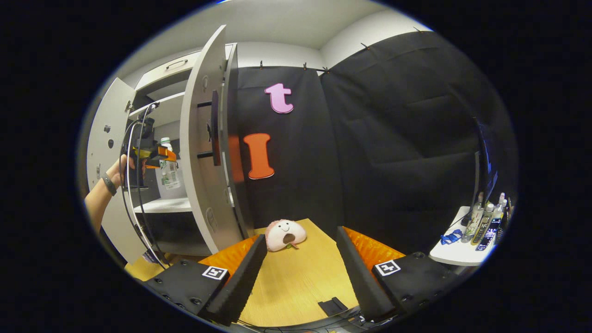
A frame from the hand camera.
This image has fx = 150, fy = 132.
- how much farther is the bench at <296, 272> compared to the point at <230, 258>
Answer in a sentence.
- Taking the point at <230, 258> as the reference, the bench at <296, 272> is farther away by 396mm.
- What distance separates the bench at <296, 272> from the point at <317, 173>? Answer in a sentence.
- The 3D distance between the bench at <296, 272> and the point at <317, 173> comes to 679mm.
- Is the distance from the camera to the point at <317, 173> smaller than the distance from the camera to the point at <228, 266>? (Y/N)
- N.
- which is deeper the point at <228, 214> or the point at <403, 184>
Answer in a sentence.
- Checking the point at <228, 214> against the point at <403, 184>, the farther from the camera turns out to be the point at <403, 184>.
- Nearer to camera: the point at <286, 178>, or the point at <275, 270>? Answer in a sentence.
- When the point at <286, 178> and the point at <275, 270> are compared by distance to the camera, the closer is the point at <275, 270>.
